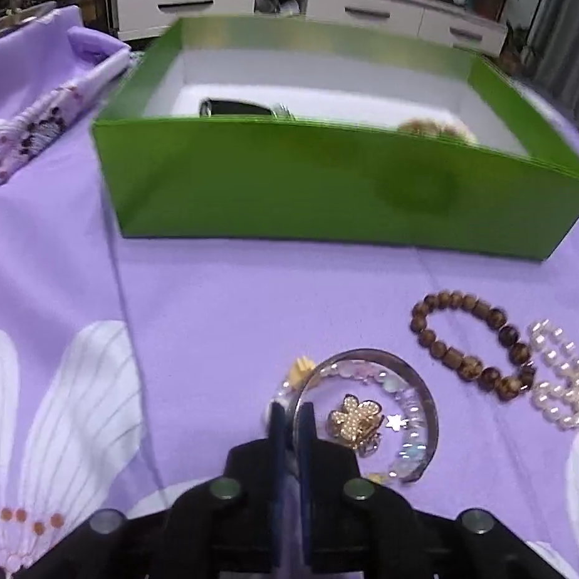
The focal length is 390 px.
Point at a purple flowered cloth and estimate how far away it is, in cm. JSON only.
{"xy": [15, 416], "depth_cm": 13.5}
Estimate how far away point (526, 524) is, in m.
0.131
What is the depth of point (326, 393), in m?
0.159
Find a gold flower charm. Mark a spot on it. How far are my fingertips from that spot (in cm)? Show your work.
Where the fingertips would meet: at (288, 415), depth ~ 13.1 cm
Gold flower charm: at (356, 422), depth ~ 14.2 cm
Ahead = object depth - fingertip depth = 14.2 - 13.1 = 1.1 cm
Right of the fingertips ~ 2.6 cm
Down from the fingertips ~ 0.6 cm
Distance = sqrt(ahead**2 + right**2 + down**2) = sqrt(1.1**2 + 2.6**2 + 0.6**2) = 2.9 cm
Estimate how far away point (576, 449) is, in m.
0.152
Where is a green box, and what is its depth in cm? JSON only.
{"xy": [182, 176], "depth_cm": 16.3}
